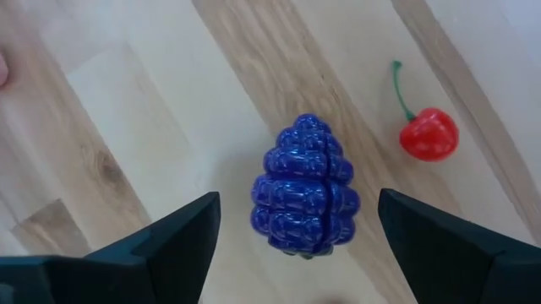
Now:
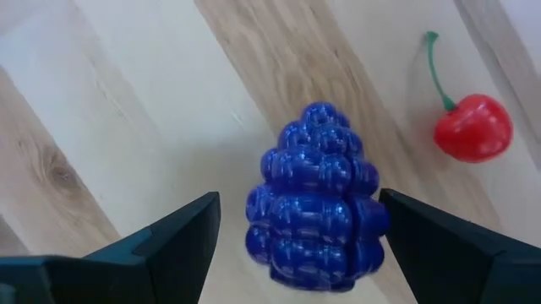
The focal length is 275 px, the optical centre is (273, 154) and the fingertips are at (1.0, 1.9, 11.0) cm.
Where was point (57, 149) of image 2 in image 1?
[109, 152]
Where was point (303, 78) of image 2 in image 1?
[298, 96]
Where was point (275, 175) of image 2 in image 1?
[272, 166]
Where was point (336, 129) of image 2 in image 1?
[317, 133]
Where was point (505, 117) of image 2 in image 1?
[452, 125]
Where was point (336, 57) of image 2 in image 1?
[323, 80]
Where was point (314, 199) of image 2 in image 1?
[300, 183]
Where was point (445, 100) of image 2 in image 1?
[407, 112]
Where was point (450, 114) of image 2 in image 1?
[410, 123]
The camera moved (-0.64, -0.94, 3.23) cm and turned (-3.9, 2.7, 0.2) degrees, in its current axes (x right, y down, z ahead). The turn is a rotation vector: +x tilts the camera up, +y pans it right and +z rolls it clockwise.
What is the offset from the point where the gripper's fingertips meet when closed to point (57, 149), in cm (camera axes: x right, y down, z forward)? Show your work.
Same point in image 1: (109, 152)
Lens distortion: small
Without the rotation = (109, 152) rotated by (3.9, -2.7, -0.2) degrees = (90, 134)
Shift in x = 90 - 57 = 33 px
Pixels from centre = 90 - 273 = -183 px
Depth = (focal length × move right - pixels from centre × move ahead) / shift = (275 × (-0.64) - (-183) × 3.23) / 33 = (-176 - (-591.09)) / 33 = 415.09 / 33 = 12.6 cm
Right of the camera = (x - centre x) × depth / focal length = (57 - 273) × 12.6 / 275 = -9.9 cm
Down from the camera = (y - centre y) × depth / focal length = (149 - 154) × 12.6 / 275 = -0.2 cm
From the fingertips = (right, down, depth) - fingertips = (-9.9, -0.2, 12.6) - (1.0, 1.9, 11.0) = (-10.9, -2.1, 1.6) cm
Between the fingers? no
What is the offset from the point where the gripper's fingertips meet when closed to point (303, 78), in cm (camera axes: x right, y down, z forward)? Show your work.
Same point in image 1: (298, 96)
Lens distortion: small
Without the rotation = (298, 96) rotated by (3.9, -2.7, -0.2) degrees = (285, 76)
Shift in x = 285 - 303 = -18 px
Pixels from centre = 285 - 273 = 12 px
Depth = (focal length × move right - pixels from centre × move ahead) / shift = (275 × (-0.64) - 12 × 3.23) / (-18) = (-176 - 38.76) / (-18) = -214.76 / (-18) = 11.9 cm
Right of the camera = (x - centre x) × depth / focal length = (303 - 273) × 11.9 / 275 = 1.3 cm
Down from the camera = (y - centre y) × depth / focal length = (78 - 154) × 11.9 / 275 = -3.3 cm
From the fingertips = (right, down, depth) - fingertips = (1.3, -3.3, 11.9) - (1.0, 1.9, 11.0) = (0.3, -5.2, 0.9) cm
Between the fingers? no
